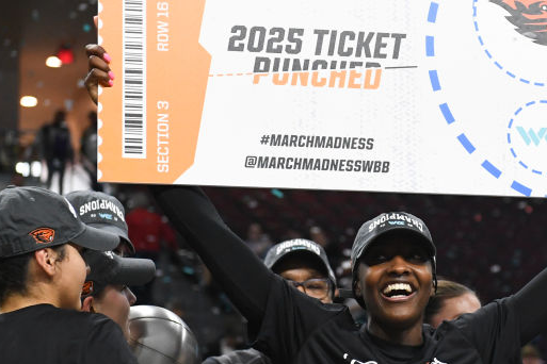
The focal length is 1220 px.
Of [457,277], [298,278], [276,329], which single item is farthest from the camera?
[457,277]

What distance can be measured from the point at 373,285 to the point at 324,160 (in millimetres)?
332

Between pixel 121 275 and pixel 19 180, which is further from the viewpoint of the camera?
pixel 19 180

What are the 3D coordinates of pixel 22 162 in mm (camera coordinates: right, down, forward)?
(-2688, -210, 13346)

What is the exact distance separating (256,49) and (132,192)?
10.1 meters

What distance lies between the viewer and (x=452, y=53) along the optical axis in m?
2.90

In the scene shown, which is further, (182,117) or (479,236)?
(479,236)

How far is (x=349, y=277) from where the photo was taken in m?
9.29

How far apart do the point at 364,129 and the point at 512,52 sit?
0.43 meters

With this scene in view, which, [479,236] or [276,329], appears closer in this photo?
[276,329]

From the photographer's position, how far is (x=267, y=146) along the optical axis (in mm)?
2782

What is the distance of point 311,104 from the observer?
2.81 meters

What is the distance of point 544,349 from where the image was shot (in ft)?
33.8

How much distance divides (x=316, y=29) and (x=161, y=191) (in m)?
0.53

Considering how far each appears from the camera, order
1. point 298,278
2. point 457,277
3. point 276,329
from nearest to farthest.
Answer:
point 276,329 < point 298,278 < point 457,277

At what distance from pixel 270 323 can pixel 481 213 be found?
11.8 m

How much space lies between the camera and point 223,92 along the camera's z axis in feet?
9.17

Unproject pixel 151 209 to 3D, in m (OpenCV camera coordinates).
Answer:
(-1.22, 0.27, 12.41)

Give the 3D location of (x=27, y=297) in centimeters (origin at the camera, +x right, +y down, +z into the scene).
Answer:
(-45, 21, 228)

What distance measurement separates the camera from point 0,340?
86.2 inches

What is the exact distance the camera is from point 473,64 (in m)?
2.90

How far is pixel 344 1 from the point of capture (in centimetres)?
288

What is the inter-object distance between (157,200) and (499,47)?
90 cm
